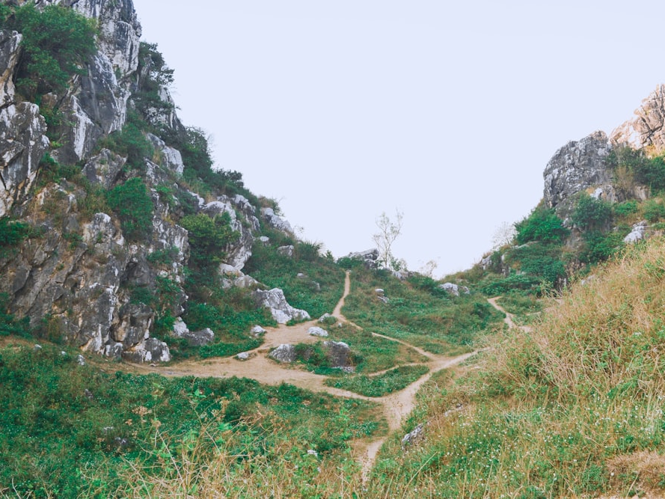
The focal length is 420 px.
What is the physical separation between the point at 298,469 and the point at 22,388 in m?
11.0

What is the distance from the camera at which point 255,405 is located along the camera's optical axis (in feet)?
41.2

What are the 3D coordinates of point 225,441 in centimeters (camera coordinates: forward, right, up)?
(444, -115, -205)

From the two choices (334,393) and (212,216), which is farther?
(212,216)

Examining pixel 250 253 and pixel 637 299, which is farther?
pixel 250 253

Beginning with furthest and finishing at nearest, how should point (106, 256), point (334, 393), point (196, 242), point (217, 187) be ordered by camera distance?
1. point (217, 187)
2. point (196, 242)
3. point (106, 256)
4. point (334, 393)

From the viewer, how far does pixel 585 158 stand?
42.0 metres

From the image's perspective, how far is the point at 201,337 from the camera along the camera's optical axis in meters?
20.7

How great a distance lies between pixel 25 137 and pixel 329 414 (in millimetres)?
17171

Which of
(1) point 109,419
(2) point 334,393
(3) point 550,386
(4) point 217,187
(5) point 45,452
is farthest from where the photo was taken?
(4) point 217,187

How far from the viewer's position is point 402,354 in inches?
779

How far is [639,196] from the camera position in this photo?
36.7 meters

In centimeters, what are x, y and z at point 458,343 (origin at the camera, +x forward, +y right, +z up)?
(2265, 682, -513)

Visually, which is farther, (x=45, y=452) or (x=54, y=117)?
(x=54, y=117)

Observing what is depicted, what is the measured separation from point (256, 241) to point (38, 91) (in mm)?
17937

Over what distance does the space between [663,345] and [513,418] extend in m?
2.38

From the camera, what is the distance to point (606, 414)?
4.93m

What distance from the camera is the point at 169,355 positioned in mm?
18777

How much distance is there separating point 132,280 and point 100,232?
2.71 meters

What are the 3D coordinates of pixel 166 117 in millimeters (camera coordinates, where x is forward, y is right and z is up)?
(35409, -14185, 11221)

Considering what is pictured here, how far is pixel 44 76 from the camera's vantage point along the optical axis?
1960 centimetres

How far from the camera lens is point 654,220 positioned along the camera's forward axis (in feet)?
103

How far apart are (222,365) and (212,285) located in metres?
8.14
